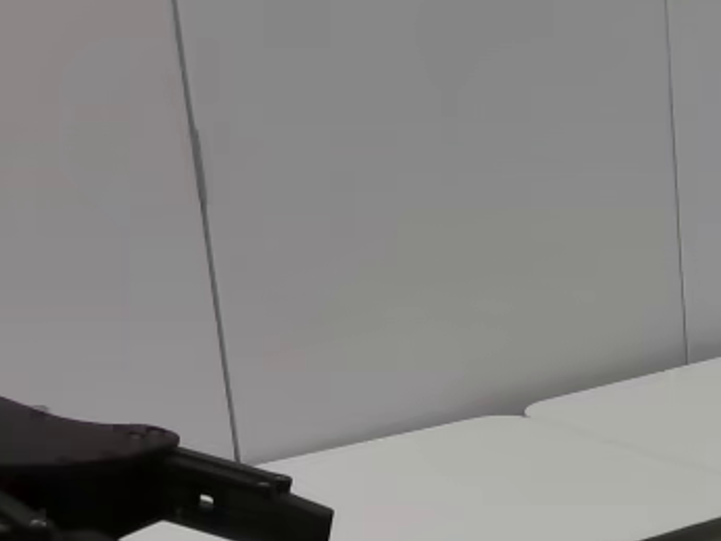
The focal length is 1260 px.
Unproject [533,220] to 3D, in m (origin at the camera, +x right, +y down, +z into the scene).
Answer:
(0.129, -0.037, 0.938)

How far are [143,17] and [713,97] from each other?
0.455 metres

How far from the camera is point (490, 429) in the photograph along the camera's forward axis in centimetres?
86.8

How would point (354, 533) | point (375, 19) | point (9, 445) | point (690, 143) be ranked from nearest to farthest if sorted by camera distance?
1. point (9, 445)
2. point (354, 533)
3. point (375, 19)
4. point (690, 143)

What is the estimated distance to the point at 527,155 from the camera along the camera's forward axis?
0.931 metres

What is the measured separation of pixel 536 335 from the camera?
94.7 centimetres

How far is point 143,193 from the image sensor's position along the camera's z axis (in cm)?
81.3

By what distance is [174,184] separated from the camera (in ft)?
2.693

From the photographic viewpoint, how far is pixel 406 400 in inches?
35.54

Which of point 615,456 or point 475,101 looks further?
point 475,101

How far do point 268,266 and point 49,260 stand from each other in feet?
0.469

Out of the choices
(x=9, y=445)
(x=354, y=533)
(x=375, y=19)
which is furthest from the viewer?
(x=375, y=19)

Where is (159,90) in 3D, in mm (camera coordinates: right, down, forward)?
(-126, -113, 812)

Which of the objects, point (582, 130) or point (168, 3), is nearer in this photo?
point (168, 3)

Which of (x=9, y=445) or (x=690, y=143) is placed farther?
(x=690, y=143)

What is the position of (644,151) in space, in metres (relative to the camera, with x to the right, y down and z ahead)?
(0.219, -0.092, 0.976)

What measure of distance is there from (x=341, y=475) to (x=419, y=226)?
0.197 m

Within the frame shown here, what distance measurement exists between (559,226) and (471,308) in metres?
0.095

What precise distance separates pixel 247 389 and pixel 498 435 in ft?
0.567

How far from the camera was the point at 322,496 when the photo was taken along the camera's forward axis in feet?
2.494

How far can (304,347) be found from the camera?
867mm

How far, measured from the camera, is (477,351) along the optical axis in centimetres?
92.6

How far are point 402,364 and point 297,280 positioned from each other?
10.1 centimetres
